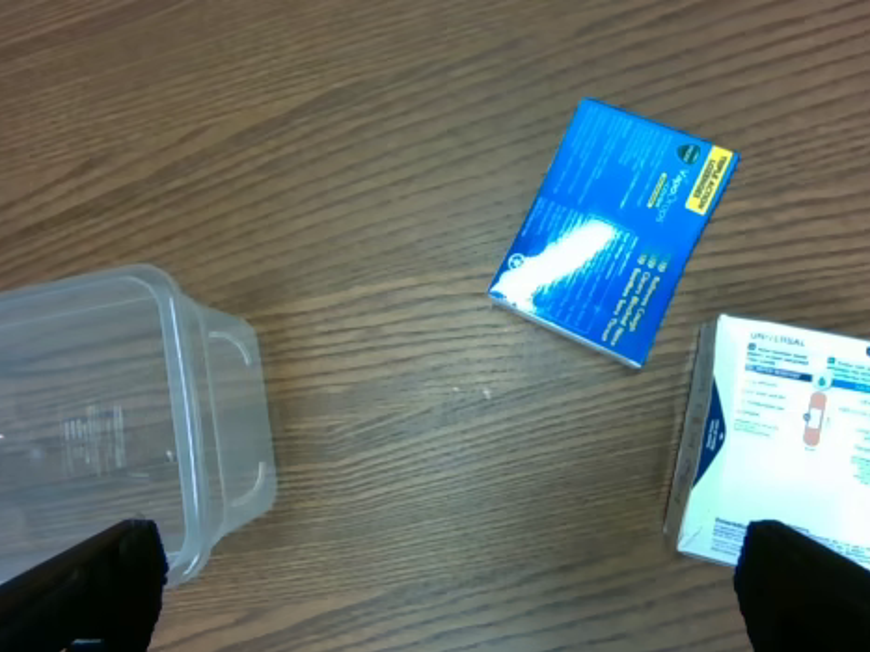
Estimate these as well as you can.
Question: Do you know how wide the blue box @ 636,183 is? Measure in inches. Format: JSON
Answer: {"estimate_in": 3.1}

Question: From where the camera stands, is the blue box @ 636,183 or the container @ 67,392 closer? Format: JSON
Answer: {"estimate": "blue box"}

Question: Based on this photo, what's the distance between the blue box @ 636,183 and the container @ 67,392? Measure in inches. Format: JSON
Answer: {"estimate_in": 13.5}

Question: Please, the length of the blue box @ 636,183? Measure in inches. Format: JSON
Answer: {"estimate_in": 4.4}

